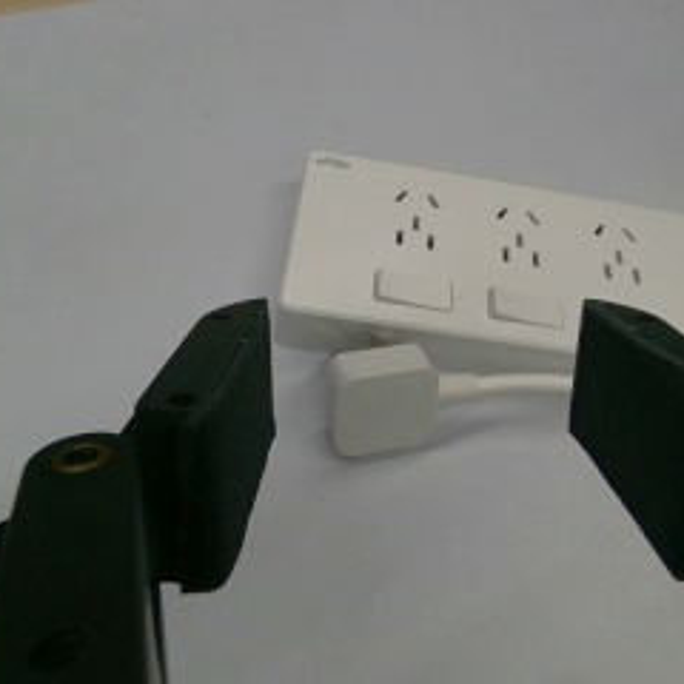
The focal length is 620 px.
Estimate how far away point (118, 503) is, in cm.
6.4
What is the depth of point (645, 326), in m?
0.096
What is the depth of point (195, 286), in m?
0.250
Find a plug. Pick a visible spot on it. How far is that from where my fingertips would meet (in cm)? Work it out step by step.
Where the fingertips would meet: at (437, 353), depth ~ 11.2 cm
Plug: at (383, 383), depth ~ 19.9 cm
Ahead = object depth - fingertip depth = 19.9 - 11.2 = 8.7 cm
Right of the fingertips ~ -1.0 cm
Down from the fingertips ~ 1.1 cm
Distance = sqrt(ahead**2 + right**2 + down**2) = sqrt(8.7**2 + (-1.0)**2 + 1.1**2) = 8.8 cm
